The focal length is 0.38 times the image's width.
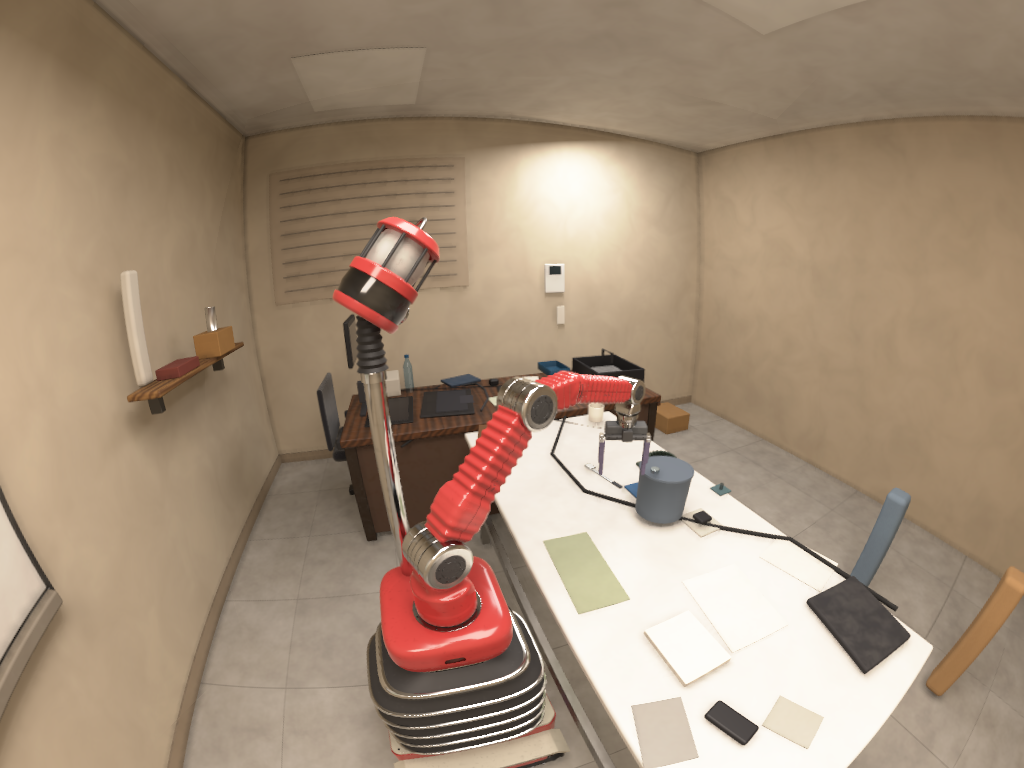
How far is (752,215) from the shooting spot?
3100 mm

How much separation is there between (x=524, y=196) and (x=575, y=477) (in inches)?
103.18

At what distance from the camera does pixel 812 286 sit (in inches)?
103.10

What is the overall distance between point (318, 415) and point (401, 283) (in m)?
2.973

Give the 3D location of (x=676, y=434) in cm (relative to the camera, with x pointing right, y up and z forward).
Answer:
(164.0, -50.3, 364.7)

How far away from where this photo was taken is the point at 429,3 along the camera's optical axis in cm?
120.5

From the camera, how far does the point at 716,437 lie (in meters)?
3.515

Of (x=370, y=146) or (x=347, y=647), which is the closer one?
(x=347, y=647)

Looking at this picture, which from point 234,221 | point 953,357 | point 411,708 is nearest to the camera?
point 411,708

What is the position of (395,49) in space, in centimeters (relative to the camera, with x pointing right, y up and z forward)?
(-67.0, 192.5, 160.1)

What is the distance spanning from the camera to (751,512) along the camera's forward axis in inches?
49.92

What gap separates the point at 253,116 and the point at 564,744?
4063 millimetres

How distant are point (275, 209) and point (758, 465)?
4.672m

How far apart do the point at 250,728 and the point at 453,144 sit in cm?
407.9

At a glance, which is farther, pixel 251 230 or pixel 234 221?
pixel 251 230

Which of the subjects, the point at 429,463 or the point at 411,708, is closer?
the point at 411,708

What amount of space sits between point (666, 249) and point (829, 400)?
2.260 meters

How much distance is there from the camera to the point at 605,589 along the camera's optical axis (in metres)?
1.009

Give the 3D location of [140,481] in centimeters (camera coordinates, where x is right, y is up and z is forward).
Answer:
(-163.7, -43.0, 113.2)

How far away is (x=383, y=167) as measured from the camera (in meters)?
2.791

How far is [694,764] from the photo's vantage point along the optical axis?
1.506 ft

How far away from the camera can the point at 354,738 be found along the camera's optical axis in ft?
3.300

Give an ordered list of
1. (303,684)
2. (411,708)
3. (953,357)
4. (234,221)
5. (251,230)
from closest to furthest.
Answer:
(411,708)
(303,684)
(953,357)
(234,221)
(251,230)
